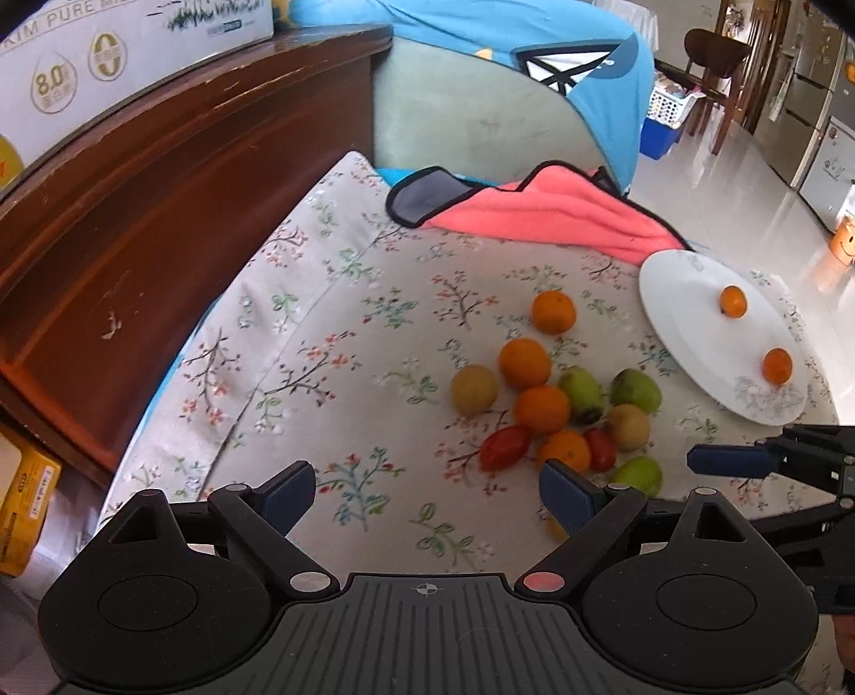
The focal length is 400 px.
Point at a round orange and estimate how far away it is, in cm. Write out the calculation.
Pixel: (541, 409)
Edges: (541, 385), (541, 434)
Span in the image = 434 - 385 = 49 px
Real span ~ 2.7 cm
Distance from the camera = focal length * real span / span in the image = 400 * 2.7 / 49 = 22.0 cm
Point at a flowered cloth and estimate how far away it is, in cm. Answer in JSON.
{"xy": [331, 350], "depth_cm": 26.1}
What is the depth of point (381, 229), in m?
0.36
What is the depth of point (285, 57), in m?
0.20
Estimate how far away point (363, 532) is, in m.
0.19
